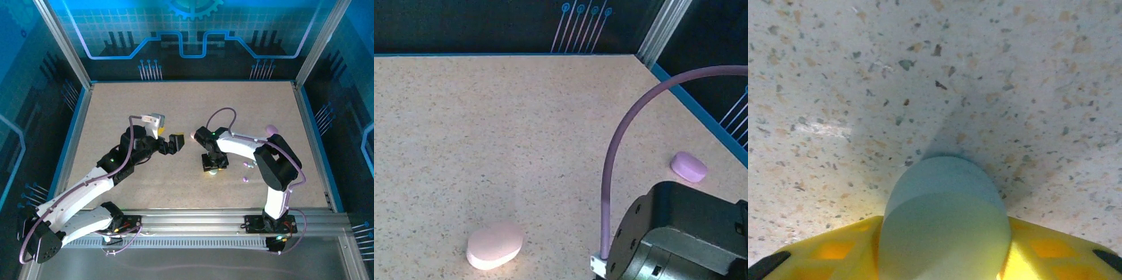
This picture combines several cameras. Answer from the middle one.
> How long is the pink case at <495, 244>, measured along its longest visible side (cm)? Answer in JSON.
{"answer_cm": 6.2}
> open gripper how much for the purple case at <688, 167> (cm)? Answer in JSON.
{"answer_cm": 4.0}
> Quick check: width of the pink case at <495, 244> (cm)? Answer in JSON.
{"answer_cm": 4.1}
